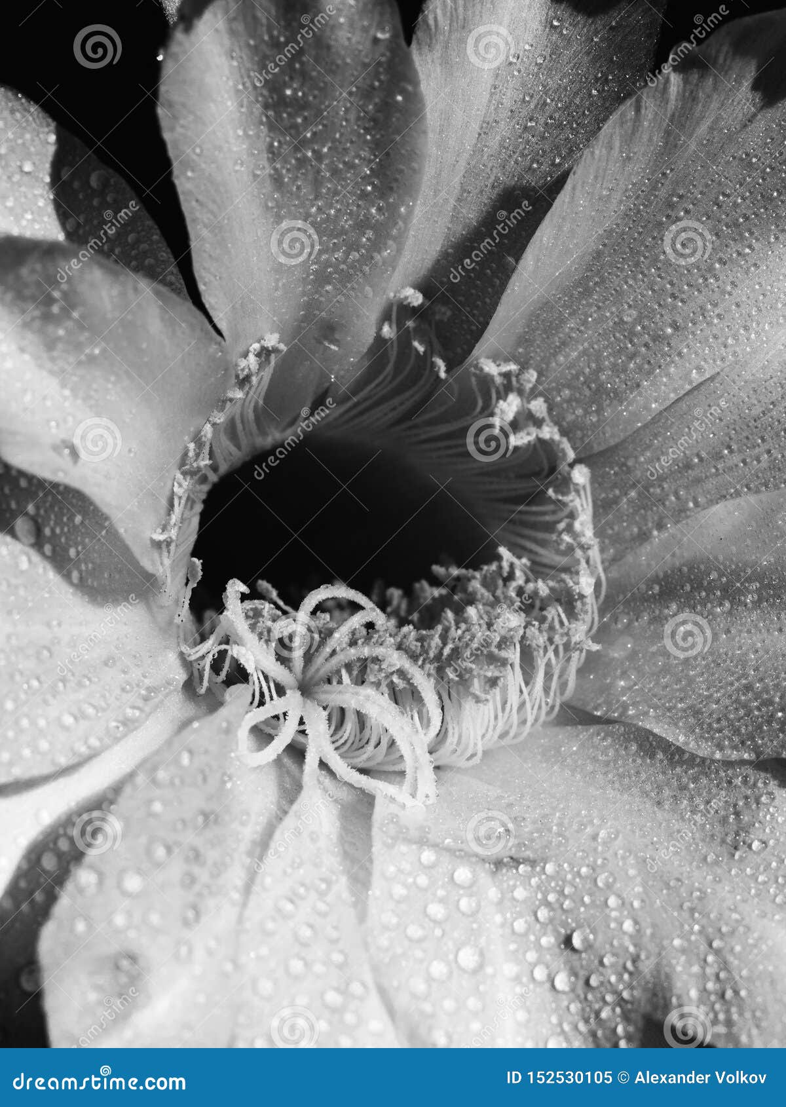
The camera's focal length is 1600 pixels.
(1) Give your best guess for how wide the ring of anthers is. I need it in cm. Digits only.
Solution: 3.1
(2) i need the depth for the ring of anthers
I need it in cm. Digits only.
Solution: 11.6
